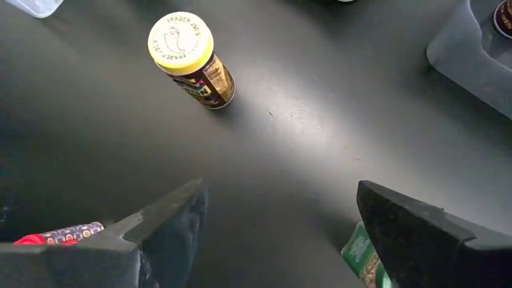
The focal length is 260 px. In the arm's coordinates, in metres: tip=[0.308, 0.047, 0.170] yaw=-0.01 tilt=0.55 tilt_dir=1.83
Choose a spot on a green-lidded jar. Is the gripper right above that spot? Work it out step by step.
Green-lidded jar: pixel (360, 255)
Where the gripper would land: (294, 189)
Offset right in the image: about 0.056 m
Offset up in the image: about -0.053 m
Image right, in the arm's axes = (cos(yaw), sin(yaw)) = (cos(-0.01), sin(-0.01)) = (1.000, -0.010)
Image up, in the arm's axes = (-sin(yaw), cos(yaw)) = (0.010, 1.000)
Move = offset right * image right + offset up * image up = 0.056 * (1.000, -0.010) + (-0.053) * (0.010, 1.000) = (0.055, -0.054) m
Goal = tip + move = (0.308, 0.047) + (0.055, -0.054) = (0.363, -0.007) m
Length of the move = sqrt(0.055^2 + (-0.054)^2) = 0.077 m
Lined up (within 0.02 m)? 0.077 >= 0.02, so no
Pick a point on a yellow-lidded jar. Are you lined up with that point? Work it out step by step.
Yellow-lidded jar: pixel (180, 39)
Where the gripper would land: (294, 189)
Offset right in the image: about -0.084 m
Offset up in the image: about 0.116 m
Image right, in the arm's axes = (cos(yaw), sin(yaw)) = (cos(-0.01), sin(-0.01)) = (1.000, -0.010)
Image up, in the arm's axes = (-sin(yaw), cos(yaw)) = (0.010, 1.000)
Move = offset right * image right + offset up * image up = -0.084 * (1.000, -0.010) + 0.116 * (0.010, 1.000) = (-0.083, 0.117) m
Goal = tip + move = (0.308, 0.047) + (-0.083, 0.117) = (0.225, 0.164) m
Length of the move = sqrt((-0.083)^2 + 0.117^2) = 0.143 m
Lined up (within 0.02 m)? 0.143 >= 0.02, so no
